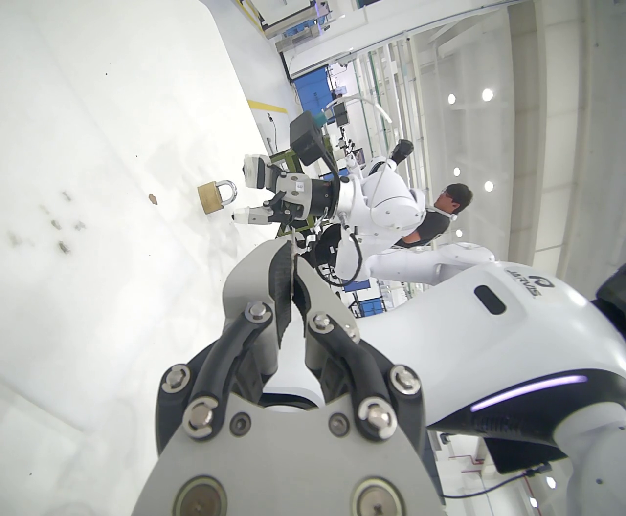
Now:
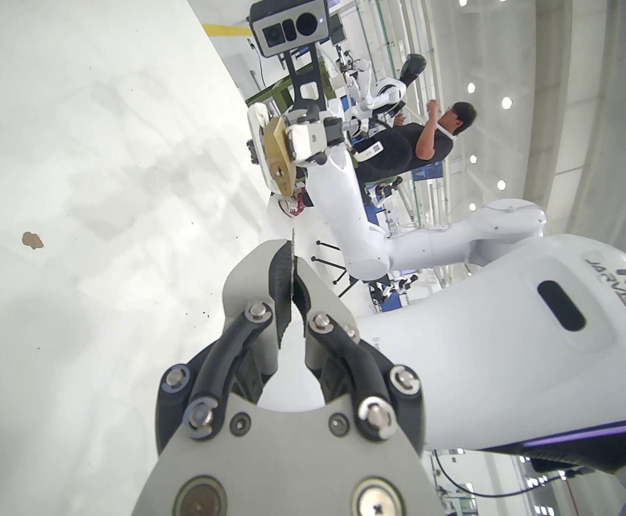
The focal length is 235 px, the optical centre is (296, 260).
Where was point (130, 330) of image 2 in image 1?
[188, 272]
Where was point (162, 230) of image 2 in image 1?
[212, 221]
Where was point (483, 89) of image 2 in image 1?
[468, 173]
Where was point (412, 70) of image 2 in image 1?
[402, 152]
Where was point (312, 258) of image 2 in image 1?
hidden
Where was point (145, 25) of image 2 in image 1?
[216, 95]
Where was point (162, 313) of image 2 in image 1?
[205, 271]
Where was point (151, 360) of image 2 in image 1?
[196, 297]
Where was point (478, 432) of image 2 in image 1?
[433, 399]
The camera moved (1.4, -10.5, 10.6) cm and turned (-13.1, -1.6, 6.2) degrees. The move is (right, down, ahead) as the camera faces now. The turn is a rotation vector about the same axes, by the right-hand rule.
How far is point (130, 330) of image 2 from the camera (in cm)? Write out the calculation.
Same point in image 1: (188, 272)
Lens distortion: small
With the camera's turn undone = (188, 272) rotated by (13.1, 1.6, -6.2) degrees = (194, 229)
Shift in y = 229 - 330 = -101 px
Pixels from centre = 229 - 260 = -31 px
Depth = (focal length · move down - pixels from centre · move ahead) / shift = (235 · (-10.5) - (-31) · 10.6) / (-101) = (-2467.5 - (-328.6)) / (-101) = -2138.9 / (-101) = 21.2 cm
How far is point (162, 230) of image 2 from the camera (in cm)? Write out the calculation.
Same point in image 1: (212, 221)
Lens distortion: small
With the camera's turn undone = (212, 221) rotated by (13.1, 1.6, -6.2) degrees = (207, 173)
Shift in y = 173 - 230 = -57 px
Pixels from centre = 173 - 260 = -87 px
Depth = (focal length · move down - pixels from centre · move ahead) / shift = (235 · (-10.5) - (-87) · 10.6) / (-57) = (-2467.5 - (-922.2)) / (-57) = -1545.3 / (-57) = 27.1 cm
